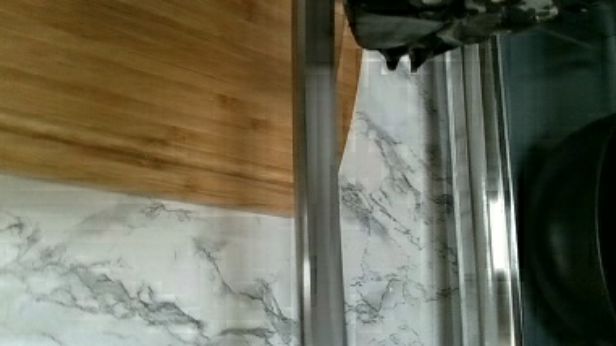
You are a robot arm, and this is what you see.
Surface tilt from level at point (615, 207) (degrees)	38
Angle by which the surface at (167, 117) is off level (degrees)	2
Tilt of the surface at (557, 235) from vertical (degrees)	13
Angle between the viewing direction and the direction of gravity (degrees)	33
